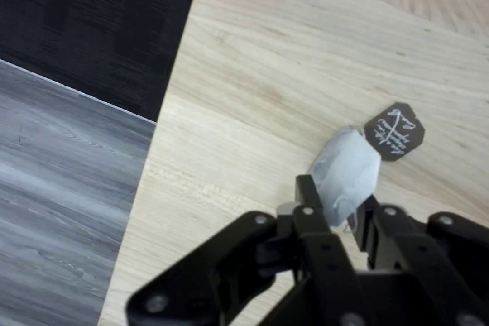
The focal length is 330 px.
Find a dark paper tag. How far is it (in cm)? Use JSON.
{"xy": [395, 131], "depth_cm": 18.3}
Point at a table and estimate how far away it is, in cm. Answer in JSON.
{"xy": [232, 81], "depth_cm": 18.5}
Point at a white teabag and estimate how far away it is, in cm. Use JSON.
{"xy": [352, 163], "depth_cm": 15.1}
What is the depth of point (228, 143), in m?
0.195
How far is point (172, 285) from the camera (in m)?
0.087
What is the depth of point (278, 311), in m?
0.083
